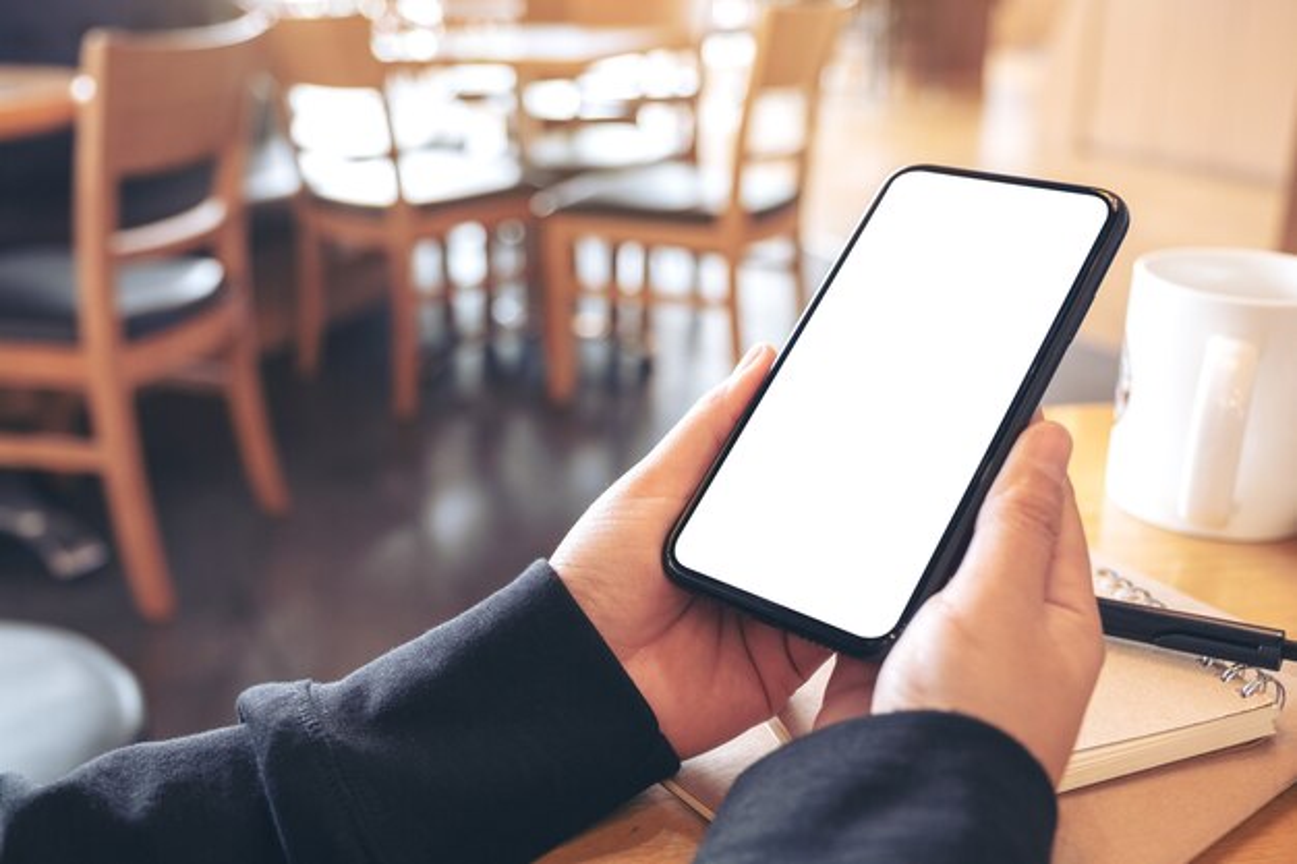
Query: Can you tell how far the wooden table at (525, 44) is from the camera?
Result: 425.2 cm
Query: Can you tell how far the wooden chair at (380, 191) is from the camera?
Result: 377.0 cm
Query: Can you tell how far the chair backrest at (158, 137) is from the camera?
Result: 265.3 cm
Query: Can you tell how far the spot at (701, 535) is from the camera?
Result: 127.3 cm
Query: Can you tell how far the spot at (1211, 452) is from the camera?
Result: 143.1 cm
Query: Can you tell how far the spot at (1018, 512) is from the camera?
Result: 118.4 cm
